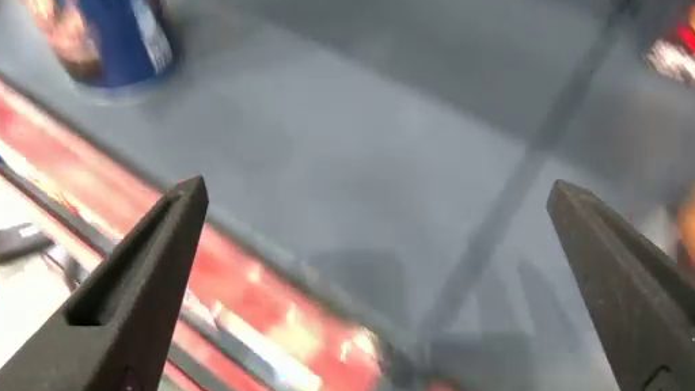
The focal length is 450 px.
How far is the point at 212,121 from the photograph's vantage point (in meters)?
0.252

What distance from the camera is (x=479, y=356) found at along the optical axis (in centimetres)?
18.0

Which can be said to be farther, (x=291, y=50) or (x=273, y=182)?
(x=291, y=50)

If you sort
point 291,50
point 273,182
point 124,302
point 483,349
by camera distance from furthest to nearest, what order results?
point 291,50
point 273,182
point 483,349
point 124,302

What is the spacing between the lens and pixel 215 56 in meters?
0.287

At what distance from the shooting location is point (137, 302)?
0.078 meters

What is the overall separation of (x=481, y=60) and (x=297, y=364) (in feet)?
0.710

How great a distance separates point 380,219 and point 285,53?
0.140 m

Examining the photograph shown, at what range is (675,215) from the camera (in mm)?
217

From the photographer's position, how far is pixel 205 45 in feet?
0.965

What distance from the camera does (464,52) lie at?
0.292m

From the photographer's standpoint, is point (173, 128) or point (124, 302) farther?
point (173, 128)

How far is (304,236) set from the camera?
0.210 metres

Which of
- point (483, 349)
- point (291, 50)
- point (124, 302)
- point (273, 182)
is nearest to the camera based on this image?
point (124, 302)

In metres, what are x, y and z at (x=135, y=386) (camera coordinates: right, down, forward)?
(-0.038, 0.034, 0.077)

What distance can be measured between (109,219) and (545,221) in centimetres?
22.3

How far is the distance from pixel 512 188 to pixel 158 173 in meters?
0.185

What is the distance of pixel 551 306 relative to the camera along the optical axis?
7.51 inches

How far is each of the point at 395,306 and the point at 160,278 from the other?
12.2cm

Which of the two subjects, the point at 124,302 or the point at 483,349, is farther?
the point at 483,349

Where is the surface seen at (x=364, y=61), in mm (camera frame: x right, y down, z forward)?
(11, -86, 284)

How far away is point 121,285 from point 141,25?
20.0cm

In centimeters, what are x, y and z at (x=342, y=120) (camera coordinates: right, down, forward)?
(-0.3, -4.3, 25.3)
